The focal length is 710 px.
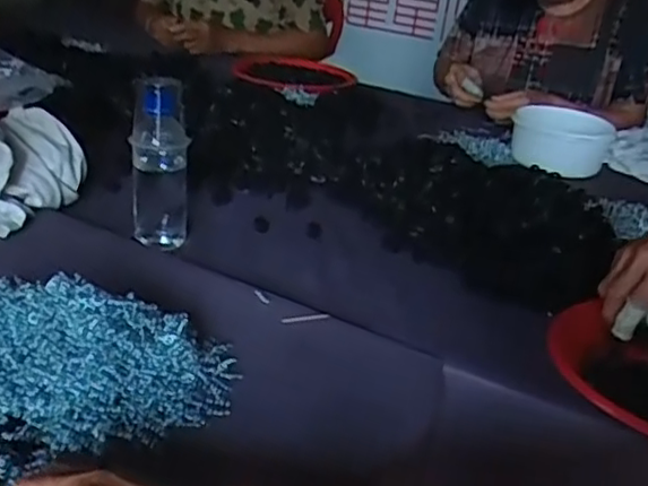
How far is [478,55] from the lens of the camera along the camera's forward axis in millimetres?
1558

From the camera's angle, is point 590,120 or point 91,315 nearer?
point 91,315

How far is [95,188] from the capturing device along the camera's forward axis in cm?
91.9

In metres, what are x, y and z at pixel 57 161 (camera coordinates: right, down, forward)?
(-0.314, -0.096, 0.824)

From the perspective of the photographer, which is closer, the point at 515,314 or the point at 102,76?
the point at 515,314

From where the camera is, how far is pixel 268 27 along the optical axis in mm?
1752

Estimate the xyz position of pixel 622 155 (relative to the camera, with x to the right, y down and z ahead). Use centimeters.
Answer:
(51.3, -15.1, 122.7)

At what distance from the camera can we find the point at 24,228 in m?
0.761

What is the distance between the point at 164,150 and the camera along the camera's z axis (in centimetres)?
77.1

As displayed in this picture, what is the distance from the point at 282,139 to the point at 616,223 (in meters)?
0.499

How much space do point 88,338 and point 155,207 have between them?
0.315m

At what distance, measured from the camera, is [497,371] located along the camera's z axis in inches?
25.93

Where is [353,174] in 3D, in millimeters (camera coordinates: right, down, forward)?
(42, -99, 1020)

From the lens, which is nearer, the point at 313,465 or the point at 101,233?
the point at 313,465

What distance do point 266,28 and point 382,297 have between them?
3.870 ft

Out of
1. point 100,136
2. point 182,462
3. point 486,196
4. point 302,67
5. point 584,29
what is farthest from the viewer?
point 302,67

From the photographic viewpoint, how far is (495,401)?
0.639m

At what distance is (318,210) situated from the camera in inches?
36.94

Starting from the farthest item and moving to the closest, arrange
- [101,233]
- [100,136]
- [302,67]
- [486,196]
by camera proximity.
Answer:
[302,67] > [100,136] > [486,196] > [101,233]

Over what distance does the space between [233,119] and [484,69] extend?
707 millimetres

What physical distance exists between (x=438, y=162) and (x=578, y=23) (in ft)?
1.907

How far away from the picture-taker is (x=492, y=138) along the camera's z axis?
1.294m

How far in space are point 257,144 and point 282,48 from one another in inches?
31.28
